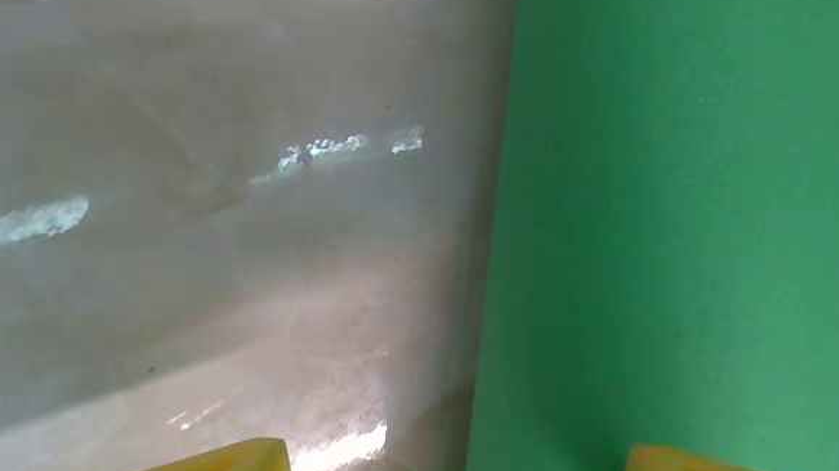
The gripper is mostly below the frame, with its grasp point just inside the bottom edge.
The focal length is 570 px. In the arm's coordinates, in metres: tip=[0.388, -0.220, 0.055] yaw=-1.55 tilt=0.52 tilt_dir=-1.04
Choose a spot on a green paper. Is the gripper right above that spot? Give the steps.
Green paper: pixel (719, 67)
Where the gripper would land: (383, 382)
Error right in the picture ≈ 0.042 m
Error up in the picture ≈ 0.064 m
Picture right, in the arm's axes = (cos(yaw), sin(yaw)) = (cos(-1.55), sin(-1.55)) = (0.021, -1.000)
Picture up, in the arm's axes = (-sin(yaw), cos(yaw)) = (1.000, 0.021)
Move = error right * picture right + error up * picture up = 0.042 * (0.021, -1.000) + 0.064 * (1.000, 0.021) = (0.065, -0.041) m
New position = tip + move = (0.388, -0.220) + (0.065, -0.041) = (0.453, -0.261) m
Length of the move = sqrt(0.065^2 + (-0.041)^2) = 0.077 m
Lined up (within 0.02 m)? 0.077 >= 0.02, so no
